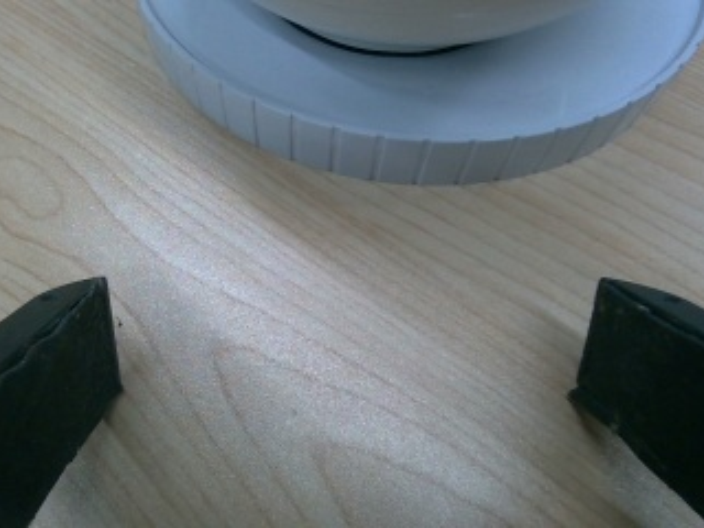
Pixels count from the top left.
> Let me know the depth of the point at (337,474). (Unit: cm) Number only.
8.7
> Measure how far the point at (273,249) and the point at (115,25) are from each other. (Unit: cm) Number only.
9.3
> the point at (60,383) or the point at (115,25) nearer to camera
point at (60,383)
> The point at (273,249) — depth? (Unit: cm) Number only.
10.7
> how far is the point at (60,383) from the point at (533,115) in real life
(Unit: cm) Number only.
10.9
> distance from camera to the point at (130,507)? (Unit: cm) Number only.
8.1
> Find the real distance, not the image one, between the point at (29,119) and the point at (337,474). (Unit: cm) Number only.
11.8
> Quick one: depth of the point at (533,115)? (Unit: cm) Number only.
11.4
